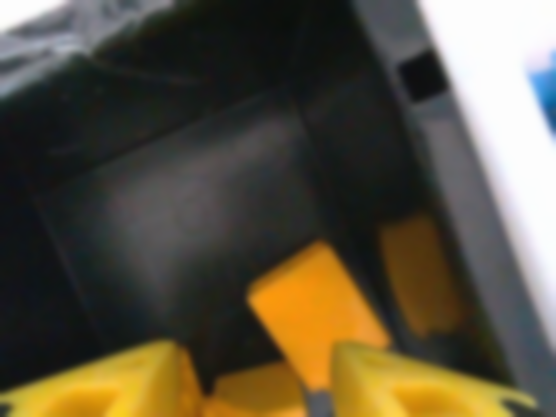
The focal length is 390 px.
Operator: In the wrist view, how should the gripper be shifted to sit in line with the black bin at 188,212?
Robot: Centering the claw on the black bin at 188,212 means moving it 2.3 cm left and 1.2 cm up.
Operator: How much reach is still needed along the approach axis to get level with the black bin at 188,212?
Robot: Looking down the gripper's axis, the fingertips are behind the black bin at 188,212 by 5.6 cm.
